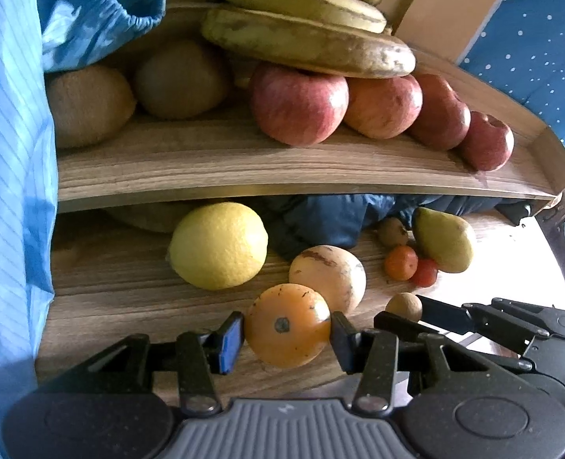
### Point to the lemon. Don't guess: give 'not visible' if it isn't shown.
(x=218, y=246)

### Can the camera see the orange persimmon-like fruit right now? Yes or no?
yes

